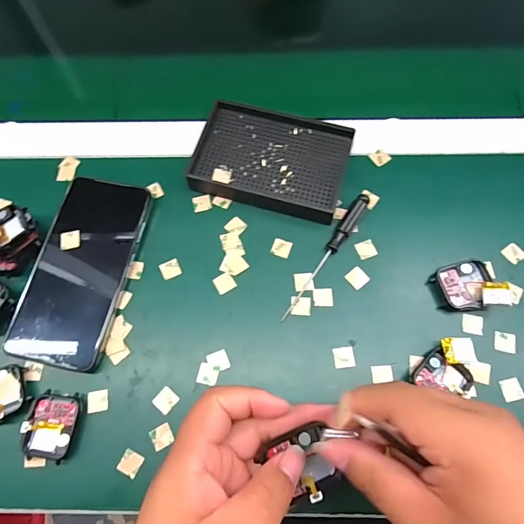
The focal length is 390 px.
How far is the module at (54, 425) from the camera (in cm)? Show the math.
Edge pixels: (57, 394), (57, 464)
Physical size across the view ~ 5.2 cm
Apparent size = 464 - 394 = 70 px
Depth = focal length * physical size / apparent size = 390 * 5.2 / 70 = 29.0 cm
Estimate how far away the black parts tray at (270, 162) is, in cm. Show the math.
Edge pixels: (198, 140), (342, 177)
Physical size across the view ~ 13.8 cm
Apparent size = sqrt((342 - 198)**2 + (177 - 140)**2) = 149 px
Depth = focal length * physical size / apparent size = 390 * 13.8 / 149 = 36.1 cm
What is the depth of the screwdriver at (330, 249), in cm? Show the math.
Edge pixels: (367, 194), (283, 321)
Physical size across the view ~ 12.9 cm
Apparent size = sqrt((367 - 283)**2 + (321 - 194)**2) = 152 px
Depth = focal length * physical size / apparent size = 390 * 12.9 / 152 = 33.1 cm
